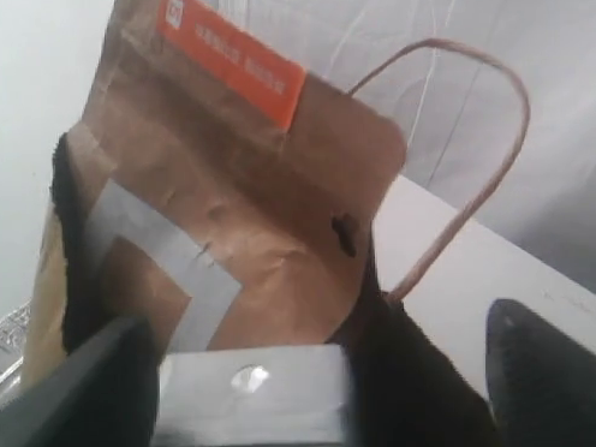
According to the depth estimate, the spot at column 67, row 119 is 25.6 in from the camera.
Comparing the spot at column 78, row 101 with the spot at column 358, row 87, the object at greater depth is the spot at column 358, row 87.
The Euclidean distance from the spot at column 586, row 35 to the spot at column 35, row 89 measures 23.3 in.
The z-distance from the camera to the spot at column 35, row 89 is 26.7 in.
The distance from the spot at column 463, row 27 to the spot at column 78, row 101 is 17.5 in.
